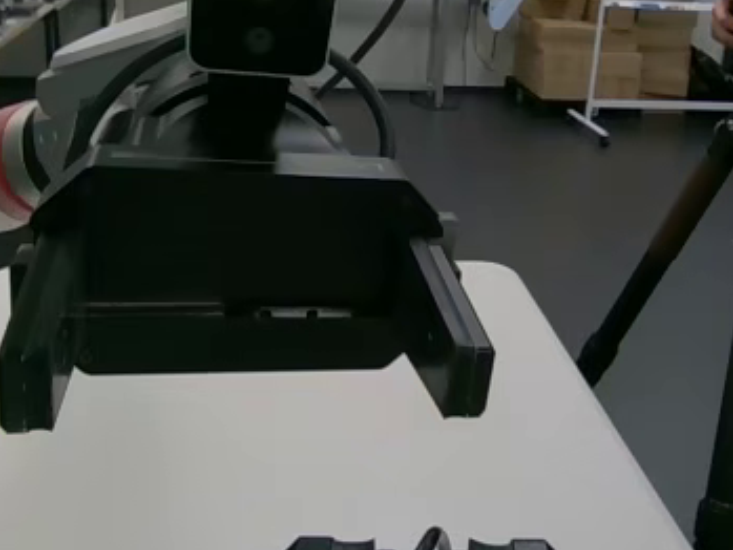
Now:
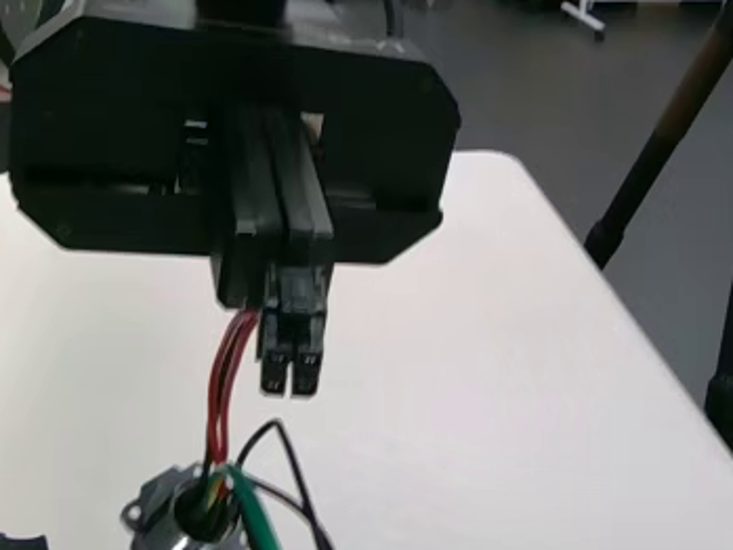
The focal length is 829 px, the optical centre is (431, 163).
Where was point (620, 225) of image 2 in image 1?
[615, 340]
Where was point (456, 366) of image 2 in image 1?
[445, 480]
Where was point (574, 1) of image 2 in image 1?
[579, 107]
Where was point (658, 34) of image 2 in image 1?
[661, 142]
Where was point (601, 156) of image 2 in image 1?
[602, 263]
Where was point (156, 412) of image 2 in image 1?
[148, 515]
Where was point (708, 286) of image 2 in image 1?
[707, 400]
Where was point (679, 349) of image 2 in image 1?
[676, 465]
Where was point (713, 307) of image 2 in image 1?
[711, 422]
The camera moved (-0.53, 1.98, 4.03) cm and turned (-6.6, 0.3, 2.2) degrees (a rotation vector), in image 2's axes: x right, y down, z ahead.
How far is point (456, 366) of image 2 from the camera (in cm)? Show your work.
Match in image 1: (445, 480)
Lens distortion: small
Corrected for the turn = (445, 480) rotated by (6.6, -0.3, -2.2) degrees = (450, 374)
Shift in y = 374 - 366 = 8 px, too small to triangulate
Depth ≈ 76.1 cm
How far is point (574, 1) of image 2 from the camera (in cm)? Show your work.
Match in image 1: (579, 107)
Lens distortion: small
Corrected for the turn = (579, 107) rotated by (6.6, -0.3, -2.2) degrees = (573, 4)
Shift in y = 4 - 1 = 3 px, too small to triangulate
Depth ≈ 528.5 cm
